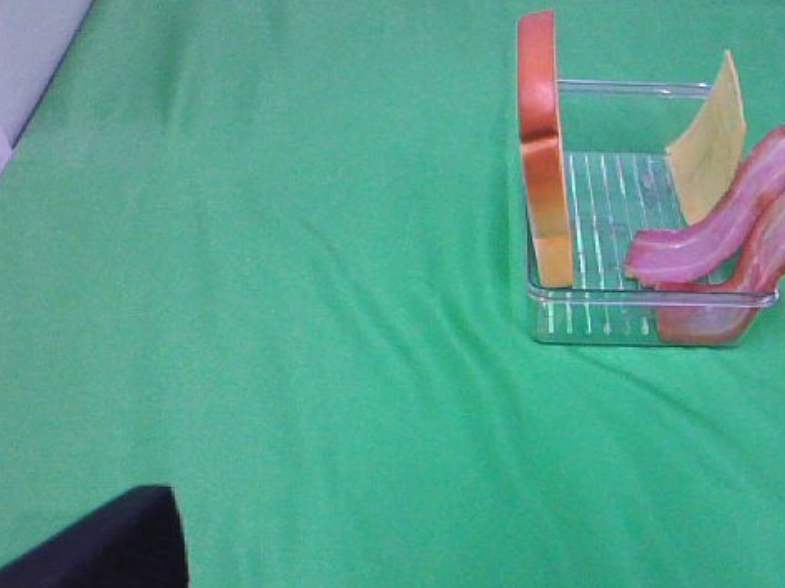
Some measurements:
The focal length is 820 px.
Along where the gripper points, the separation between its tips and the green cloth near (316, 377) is 299 mm.
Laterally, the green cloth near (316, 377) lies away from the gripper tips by 99 mm left.
